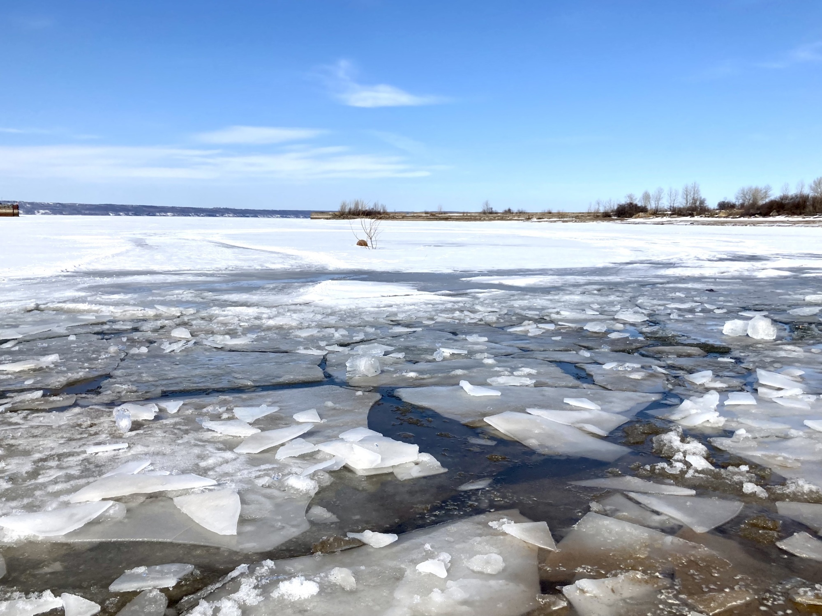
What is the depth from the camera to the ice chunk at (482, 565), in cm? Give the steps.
Edge pixels: (465, 561), (505, 564)
True span across the line of sight ≈ 8.5 cm
Span in pixels = √((505 − 465)² + (564 − 561)²) = 40 px
Focal length ≈ 590 px
Distance from the camera = focal length × true span ÷ span in pixels = 590 × 8.5 ÷ 40 = 125.4 cm
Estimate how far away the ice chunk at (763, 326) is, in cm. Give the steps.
Edge pixels: (747, 328), (776, 328)
True span across the line of sight ≈ 17.5 cm
Span in pixels = 776 − 747 = 29 px
Distance from the camera = focal length × true span ÷ span in pixels = 590 × 17.5 ÷ 29 = 356.0 cm
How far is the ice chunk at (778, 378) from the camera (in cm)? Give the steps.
Edge pixels: (757, 375), (804, 388)
True span across the line of sight ≈ 21.0 cm
Span in pixels = √((804 − 757)² + (388 − 375)²) = 49 px
Distance from the camera = focal length × true span ÷ span in pixels = 590 × 21.0 ÷ 49 = 252.9 cm
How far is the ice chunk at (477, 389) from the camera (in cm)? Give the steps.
Edge pixels: (459, 383), (499, 395)
True span across the line of sight ≈ 17.3 cm
Span in pixels = √((499 − 459)² + (395 − 383)²) = 42 px
Distance from the camera = focal length × true span ÷ span in pixels = 590 × 17.3 ÷ 42 = 243.0 cm
